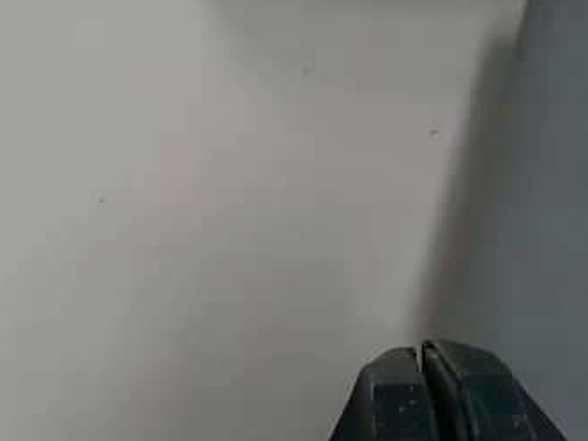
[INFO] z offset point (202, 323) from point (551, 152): 5 cm
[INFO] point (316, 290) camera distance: 15 cm
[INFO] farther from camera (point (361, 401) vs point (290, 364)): point (290, 364)
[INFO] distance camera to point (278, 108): 18 cm
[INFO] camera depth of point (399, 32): 17 cm
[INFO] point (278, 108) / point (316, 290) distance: 5 cm
